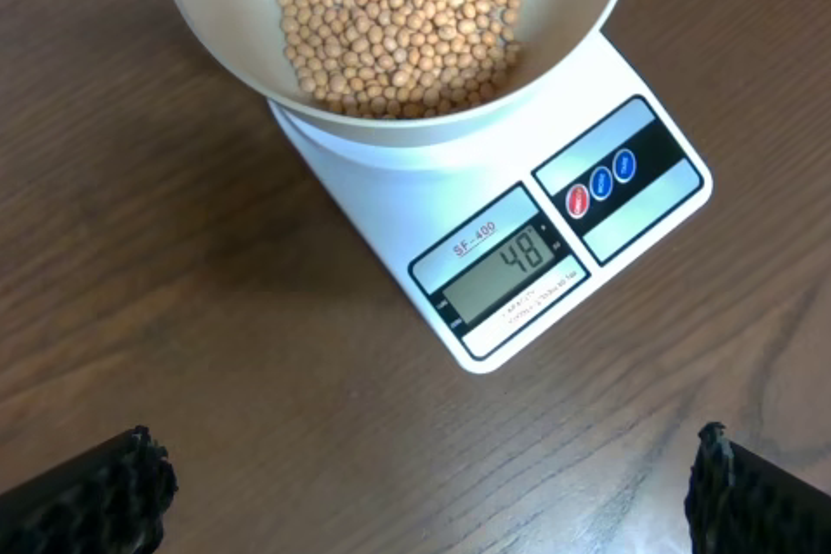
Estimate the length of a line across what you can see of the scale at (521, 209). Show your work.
Real size: about 15.2 cm
Edges: (372, 246), (622, 56)
Apparent size = sqrt((622 - 372)^2 + (246 - 56)^2) = 314 px
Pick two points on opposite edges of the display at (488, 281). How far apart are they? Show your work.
Real size: about 5.1 cm
Edges: (454, 307), (543, 240)
Apparent size = sqrt((543 - 454)^2 + (307 - 240)^2) = 111 px
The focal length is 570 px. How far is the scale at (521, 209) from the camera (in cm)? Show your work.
Distance from the camera = focal length * real size / apparent size = 570 * 15.2 / 314 = 27.6 cm
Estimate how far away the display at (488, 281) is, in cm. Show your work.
Distance from the camera = focal length * real size / apparent size = 570 * 5.1 / 111 = 26.2 cm
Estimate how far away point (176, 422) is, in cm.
26.0
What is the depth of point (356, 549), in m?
0.253
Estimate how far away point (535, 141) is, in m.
0.264
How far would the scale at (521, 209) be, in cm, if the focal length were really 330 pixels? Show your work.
Distance from the camera = focal length * real size / apparent size = 330 * 15.2 / 314 = 16.0 cm
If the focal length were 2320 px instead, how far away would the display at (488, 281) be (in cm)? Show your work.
Distance from the camera = focal length * real size / apparent size = 2320 * 5.1 / 111 = 106.6 cm
